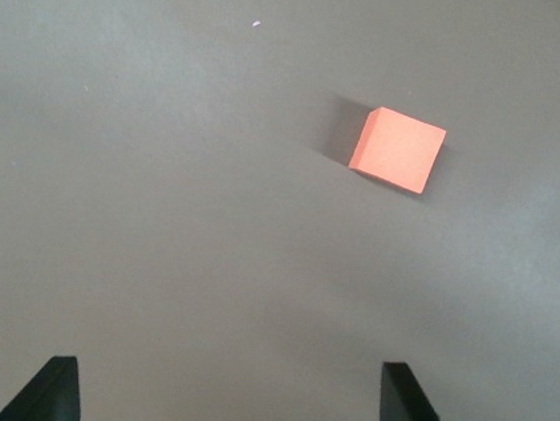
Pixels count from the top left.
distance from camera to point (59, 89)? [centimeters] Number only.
50.4
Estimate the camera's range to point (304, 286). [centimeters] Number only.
52.7
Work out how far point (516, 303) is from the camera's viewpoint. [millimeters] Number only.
533
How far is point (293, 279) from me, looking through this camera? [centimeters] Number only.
52.7
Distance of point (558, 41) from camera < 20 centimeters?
no
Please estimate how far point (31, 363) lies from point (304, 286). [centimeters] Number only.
29.7
